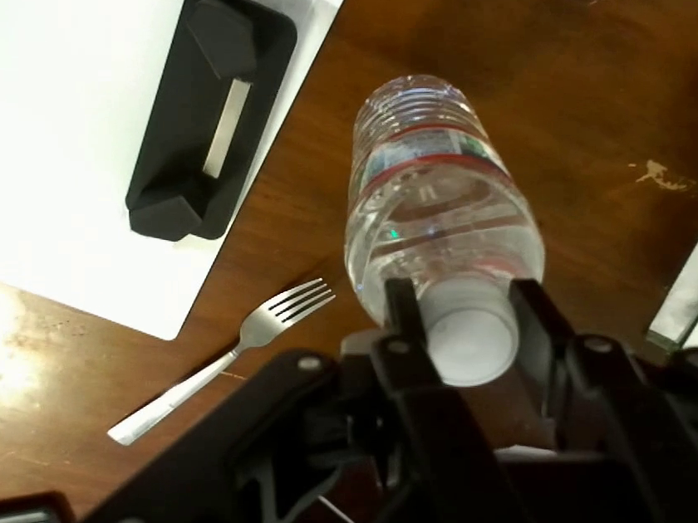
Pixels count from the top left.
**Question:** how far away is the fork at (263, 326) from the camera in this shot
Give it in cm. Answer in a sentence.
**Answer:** The estimated depth of the fork at (263, 326) from the camera is 42.1 centimeters.

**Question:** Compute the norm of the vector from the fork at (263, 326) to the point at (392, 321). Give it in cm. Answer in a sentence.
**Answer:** The direct distance between the fork at (263, 326) and the point at (392, 321) works out to 28.7 centimeters.

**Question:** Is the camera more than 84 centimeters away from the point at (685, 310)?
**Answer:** no

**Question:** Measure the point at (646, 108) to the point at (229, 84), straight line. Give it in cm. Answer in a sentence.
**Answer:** As the crow flies, the point at (646, 108) to the point at (229, 84) is 25.9 centimeters.

